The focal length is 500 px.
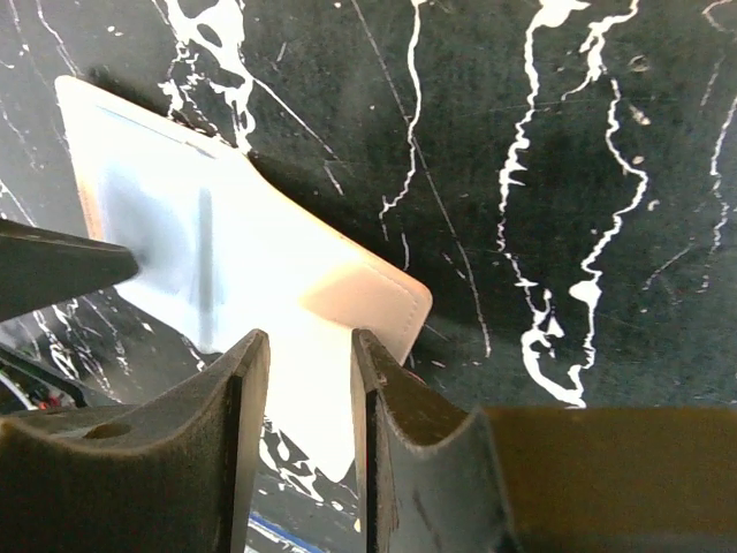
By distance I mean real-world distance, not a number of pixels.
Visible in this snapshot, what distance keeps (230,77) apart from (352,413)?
4.30 inches

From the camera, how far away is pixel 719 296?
0.387ft

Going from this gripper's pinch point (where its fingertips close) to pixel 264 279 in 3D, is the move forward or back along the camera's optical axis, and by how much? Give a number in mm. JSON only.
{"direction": "forward", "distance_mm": 22}

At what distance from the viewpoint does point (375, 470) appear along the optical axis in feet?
0.297

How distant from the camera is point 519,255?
13.5cm

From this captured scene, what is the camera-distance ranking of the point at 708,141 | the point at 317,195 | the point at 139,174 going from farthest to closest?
the point at 139,174 > the point at 317,195 > the point at 708,141

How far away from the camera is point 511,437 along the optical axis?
35mm

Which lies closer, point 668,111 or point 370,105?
point 668,111

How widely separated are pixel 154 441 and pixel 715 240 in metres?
0.117

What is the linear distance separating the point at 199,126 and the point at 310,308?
71 millimetres

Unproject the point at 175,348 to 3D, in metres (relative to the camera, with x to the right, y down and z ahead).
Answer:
(-0.103, 0.038, 0.260)

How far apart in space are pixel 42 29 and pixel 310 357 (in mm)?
154

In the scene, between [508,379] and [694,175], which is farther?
[508,379]

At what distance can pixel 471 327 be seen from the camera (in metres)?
0.157

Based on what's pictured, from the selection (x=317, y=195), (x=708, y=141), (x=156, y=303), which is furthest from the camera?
(x=156, y=303)

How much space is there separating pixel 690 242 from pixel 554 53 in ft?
0.167

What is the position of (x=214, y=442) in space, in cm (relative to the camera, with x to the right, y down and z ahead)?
(-2.7, 2.9, 8.5)

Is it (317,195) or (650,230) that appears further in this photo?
(317,195)

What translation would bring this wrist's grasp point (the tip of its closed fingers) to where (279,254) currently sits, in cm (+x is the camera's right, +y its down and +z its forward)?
(-1.1, -2.6, 1.3)

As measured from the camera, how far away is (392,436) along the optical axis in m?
0.071

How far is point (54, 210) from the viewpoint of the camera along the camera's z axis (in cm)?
24.1

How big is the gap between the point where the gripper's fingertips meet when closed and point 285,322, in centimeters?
2.4

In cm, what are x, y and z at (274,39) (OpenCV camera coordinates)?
(-2.6, -6.4, 13.4)

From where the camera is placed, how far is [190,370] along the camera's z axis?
0.871ft

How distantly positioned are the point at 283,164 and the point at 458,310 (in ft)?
0.232

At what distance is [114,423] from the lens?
0.245 feet

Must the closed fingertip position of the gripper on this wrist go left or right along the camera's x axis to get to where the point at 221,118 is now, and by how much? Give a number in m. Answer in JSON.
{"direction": "left", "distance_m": 0.028}
